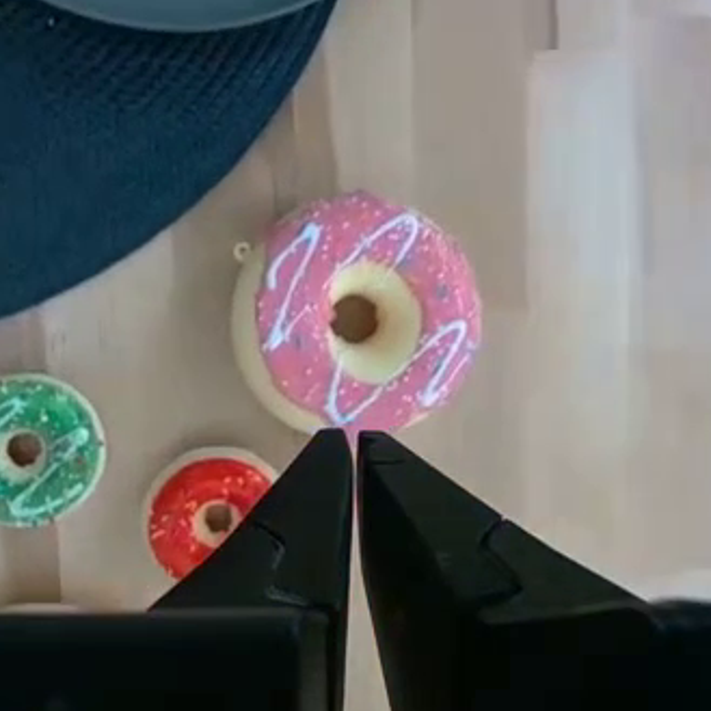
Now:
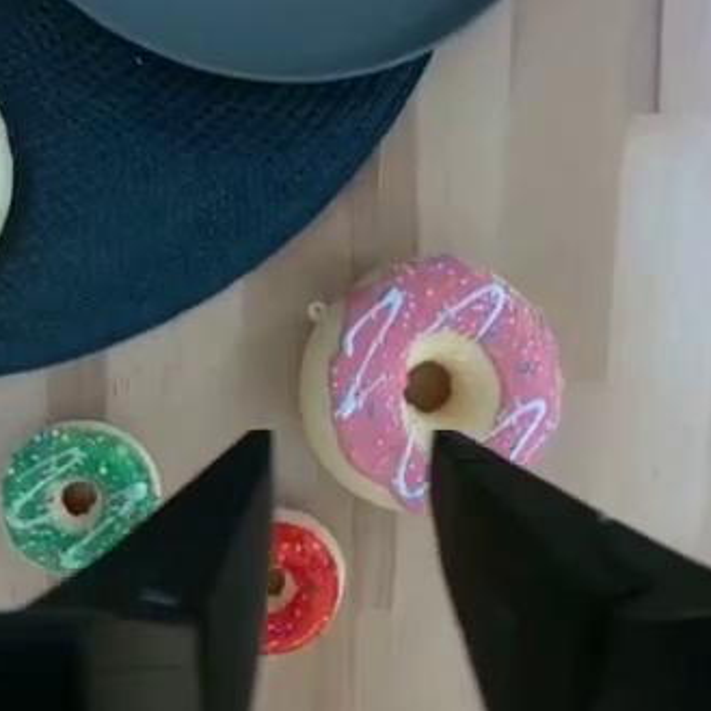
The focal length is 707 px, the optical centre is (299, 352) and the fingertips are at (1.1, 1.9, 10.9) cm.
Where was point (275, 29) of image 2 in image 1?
out of view
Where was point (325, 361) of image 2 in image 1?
[251, 299]
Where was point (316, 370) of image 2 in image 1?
[245, 309]
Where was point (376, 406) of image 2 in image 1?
[302, 337]
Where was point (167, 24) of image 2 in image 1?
out of view
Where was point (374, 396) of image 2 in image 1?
[300, 327]
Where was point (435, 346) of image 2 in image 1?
[356, 278]
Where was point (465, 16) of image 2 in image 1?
out of view
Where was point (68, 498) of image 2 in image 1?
[13, 449]
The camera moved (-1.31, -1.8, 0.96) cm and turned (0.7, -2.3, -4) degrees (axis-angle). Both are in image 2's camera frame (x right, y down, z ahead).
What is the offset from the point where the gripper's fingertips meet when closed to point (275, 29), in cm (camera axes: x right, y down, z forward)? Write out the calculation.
Same point in image 1: out of view, so can't triangulate
Depth by eye ≈ 22.0 cm
Right of the camera = (x - centre x) * depth / focal length = (275 - 299) * 22.0 / 707 = -0.7 cm
Down from the camera = (y - centre y) * depth / focal length = (29 - 352) * 22.0 / 707 = -10.1 cm
From the fingertips = (right, down, depth) - fingertips = (-0.7, -10.1, 22.0) - (1.1, 1.9, 10.9) = (-1.8, -12.0, 11.1) cm
Would closing now pinch that exact spot? no
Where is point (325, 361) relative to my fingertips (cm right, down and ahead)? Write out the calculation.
Same point in image 1: (251, 299)
Lens distortion: small
Without the rotation = (251, 299) rotated by (-0.7, 2.3, 4) degrees = (283, 306)
Disparity in y = 306 - 361 = -55 px
Pixels from centre = 306 - 352 = -46 px
Depth = (focal length * move down - pixels from centre * move ahead) / disparity = (707 * (-1.8) - (-46) * 0.96) / (-55) = (-1272.6 - (-44.16)) / (-55) = -1228.44 / (-55) = 22.3 cm
Right of the camera = (x - centre x) * depth / focal length = (325 - 299) * 22.3 / 707 = 0.8 cm
Down from the camera = (y - centre y) * depth / focal length = (361 - 352) * 22.3 / 707 = 0.3 cm
From the fingertips = (right, down, depth) - fingertips = (0.8, 0.3, 22.3) - (1.1, 1.9, 10.9) = (-0.3, -1.6, 11.4) cm
Would closing now pinch that exact spot? no
